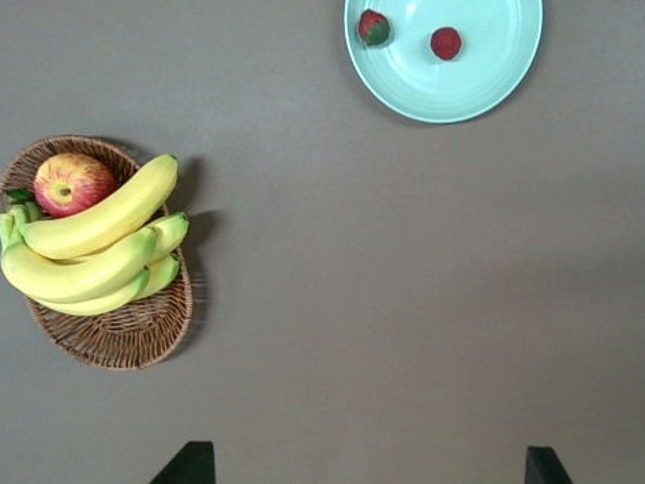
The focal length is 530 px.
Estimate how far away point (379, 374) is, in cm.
65.9
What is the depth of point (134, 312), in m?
0.645
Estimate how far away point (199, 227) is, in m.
0.622
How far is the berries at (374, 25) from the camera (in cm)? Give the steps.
Actual size ≈ 3.0 cm
Opposite edges: (368, 45), (378, 14)
Apparent size = √((378 - 368)² + (45 - 14)²) = 33 px
Depth = focal length · actual size / apparent size = 530 · 3.0 / 33 = 48.2 cm
